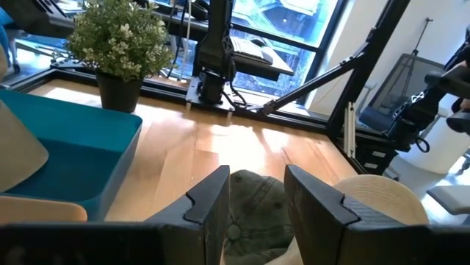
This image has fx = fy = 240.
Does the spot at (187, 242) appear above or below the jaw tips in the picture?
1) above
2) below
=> 2
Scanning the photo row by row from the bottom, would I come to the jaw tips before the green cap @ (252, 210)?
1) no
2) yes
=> 1
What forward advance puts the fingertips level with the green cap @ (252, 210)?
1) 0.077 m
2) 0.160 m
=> 2
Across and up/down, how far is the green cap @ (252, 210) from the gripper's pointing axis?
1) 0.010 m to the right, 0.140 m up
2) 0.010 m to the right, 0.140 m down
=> 2
